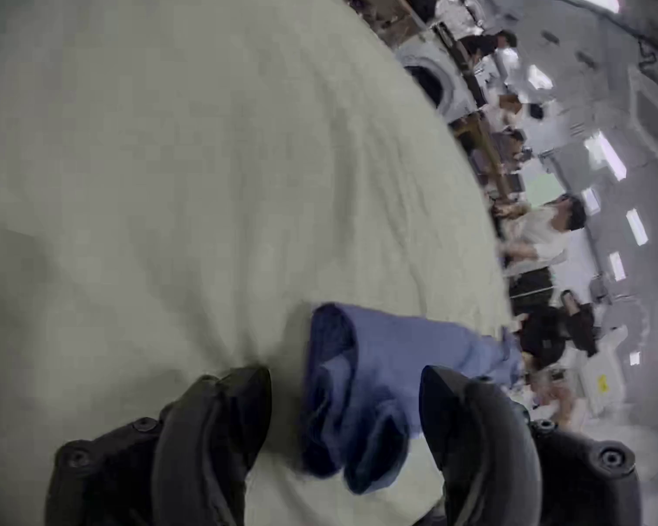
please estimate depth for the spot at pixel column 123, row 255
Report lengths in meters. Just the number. 0.056
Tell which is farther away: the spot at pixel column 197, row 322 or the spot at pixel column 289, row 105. spot at pixel column 289, row 105
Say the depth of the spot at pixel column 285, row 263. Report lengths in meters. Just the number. 0.100
